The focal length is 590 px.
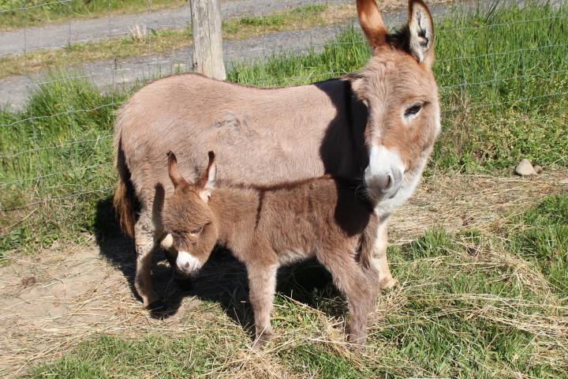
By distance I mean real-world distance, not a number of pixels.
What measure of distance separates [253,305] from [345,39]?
384 centimetres

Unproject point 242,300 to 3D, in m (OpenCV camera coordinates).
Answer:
(-0.29, 0.77, 4.12)

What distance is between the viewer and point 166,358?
11.4ft

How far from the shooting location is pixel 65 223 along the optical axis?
5.05 metres

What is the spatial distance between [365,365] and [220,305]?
1203 millimetres

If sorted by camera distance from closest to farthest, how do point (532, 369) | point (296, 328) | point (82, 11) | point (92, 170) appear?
point (532, 369) → point (296, 328) → point (92, 170) → point (82, 11)

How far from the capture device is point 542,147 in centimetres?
550

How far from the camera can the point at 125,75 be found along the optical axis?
28.4ft

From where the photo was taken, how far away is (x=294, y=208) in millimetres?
3457

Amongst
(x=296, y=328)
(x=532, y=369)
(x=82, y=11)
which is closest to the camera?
(x=532, y=369)

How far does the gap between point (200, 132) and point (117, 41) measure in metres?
7.75

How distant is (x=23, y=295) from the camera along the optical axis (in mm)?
4418

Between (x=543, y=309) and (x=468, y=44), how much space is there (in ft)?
10.7

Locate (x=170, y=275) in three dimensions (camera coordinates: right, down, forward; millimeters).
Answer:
(-899, 675, 4672)

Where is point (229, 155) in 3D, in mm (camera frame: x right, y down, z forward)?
(-353, -216, 3816)

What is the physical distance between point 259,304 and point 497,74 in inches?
145

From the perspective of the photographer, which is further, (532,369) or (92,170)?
(92,170)

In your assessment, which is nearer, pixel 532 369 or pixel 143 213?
pixel 532 369

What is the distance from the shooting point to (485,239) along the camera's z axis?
14.0 feet

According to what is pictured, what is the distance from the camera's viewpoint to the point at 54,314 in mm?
4176

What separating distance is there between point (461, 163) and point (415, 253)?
1651 millimetres

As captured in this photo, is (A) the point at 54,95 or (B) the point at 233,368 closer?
(B) the point at 233,368

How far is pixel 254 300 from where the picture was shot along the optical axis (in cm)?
344
